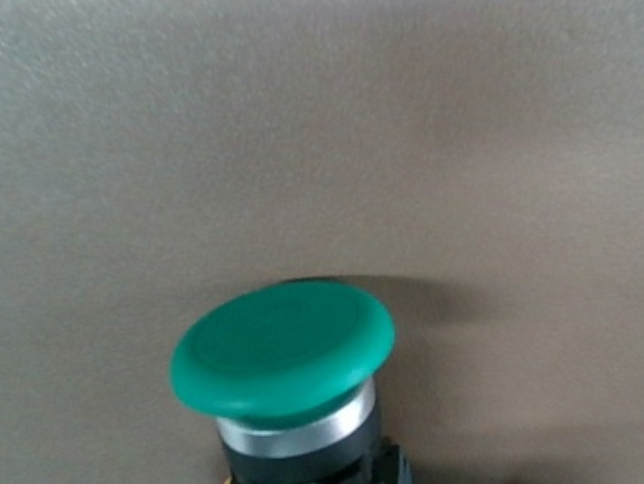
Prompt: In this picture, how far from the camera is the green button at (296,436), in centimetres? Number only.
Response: 11.0

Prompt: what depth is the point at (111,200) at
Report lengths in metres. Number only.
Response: 0.133

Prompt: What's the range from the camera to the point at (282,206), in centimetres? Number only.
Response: 12.7

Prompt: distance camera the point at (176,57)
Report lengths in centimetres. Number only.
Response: 12.2

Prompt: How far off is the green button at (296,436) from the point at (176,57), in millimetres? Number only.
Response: 69

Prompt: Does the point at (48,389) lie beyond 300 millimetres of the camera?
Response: No

